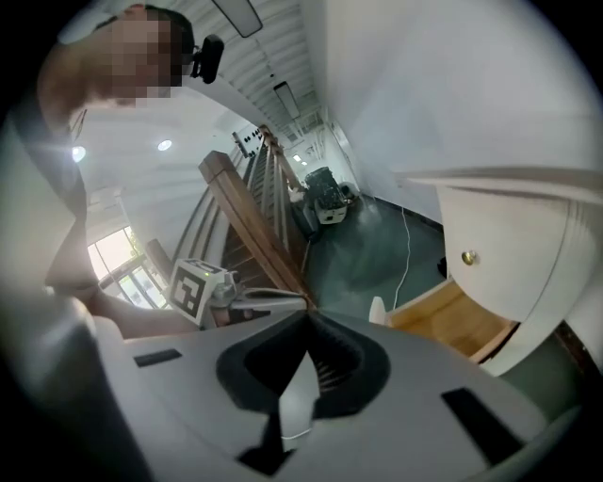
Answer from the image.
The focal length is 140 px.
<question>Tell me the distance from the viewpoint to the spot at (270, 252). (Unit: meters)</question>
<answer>Approximately 0.92 meters.</answer>
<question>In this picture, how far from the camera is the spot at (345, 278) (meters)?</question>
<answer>1.26 meters or so.</answer>
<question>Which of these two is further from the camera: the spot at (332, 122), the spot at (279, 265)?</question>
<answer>My answer is the spot at (332, 122).</answer>
